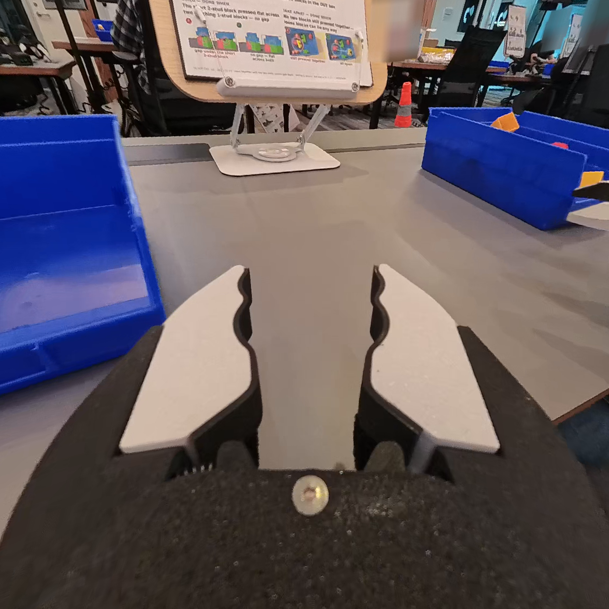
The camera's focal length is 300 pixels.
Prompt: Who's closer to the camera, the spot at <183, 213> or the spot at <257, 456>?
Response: spot at <257, 456>

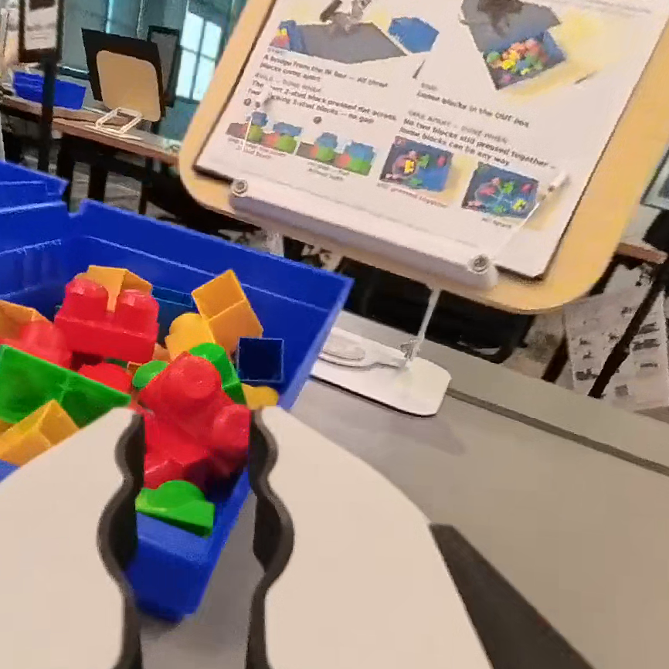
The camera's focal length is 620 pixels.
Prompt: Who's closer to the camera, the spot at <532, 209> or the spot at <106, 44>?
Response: spot at <532, 209>

